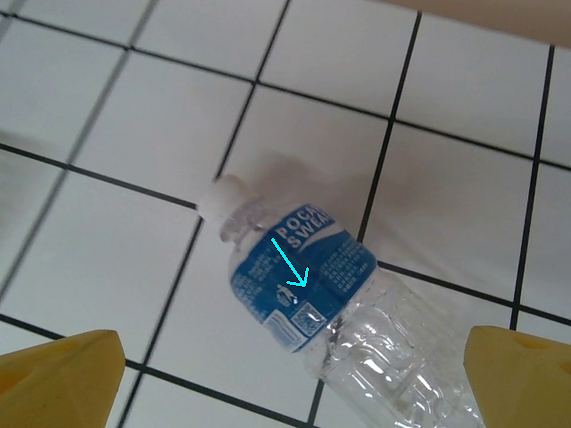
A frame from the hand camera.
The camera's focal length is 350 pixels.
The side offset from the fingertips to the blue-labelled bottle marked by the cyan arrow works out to 0.006 m to the right.
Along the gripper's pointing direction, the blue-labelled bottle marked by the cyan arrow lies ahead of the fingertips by 0.054 m.
